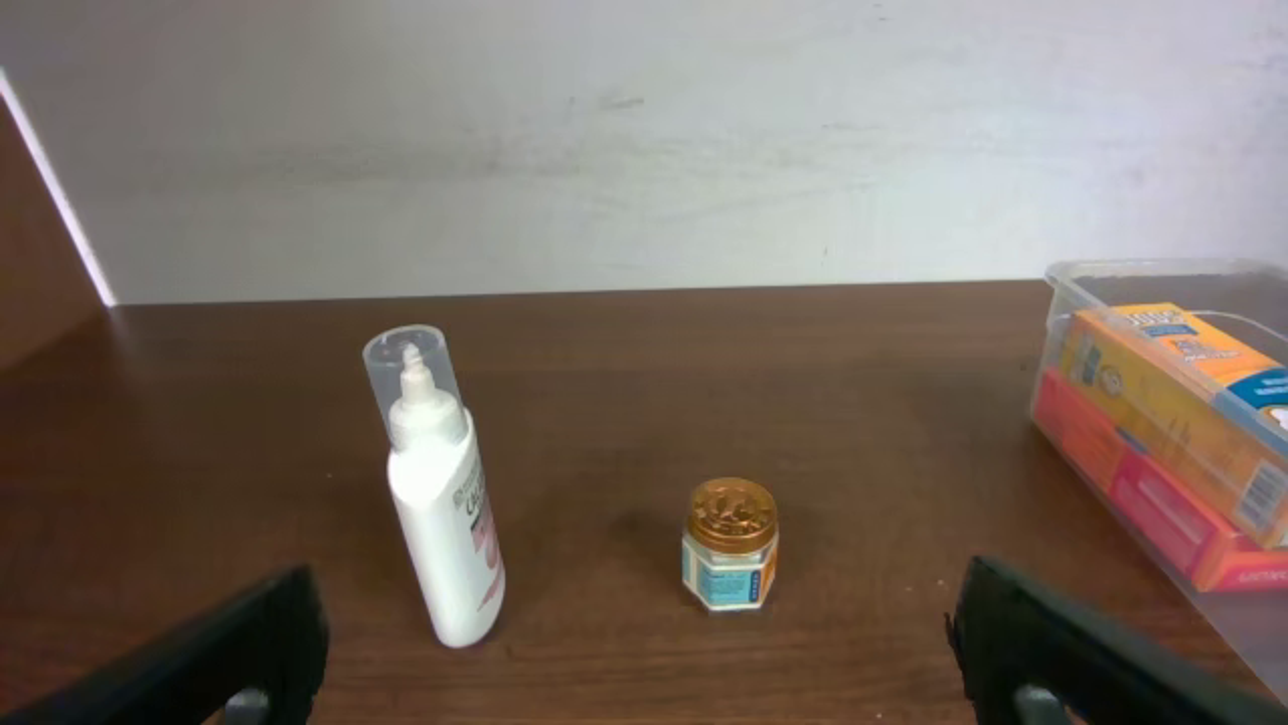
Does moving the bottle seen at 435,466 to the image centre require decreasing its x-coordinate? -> No
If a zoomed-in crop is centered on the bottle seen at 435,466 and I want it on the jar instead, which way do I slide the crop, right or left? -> Right
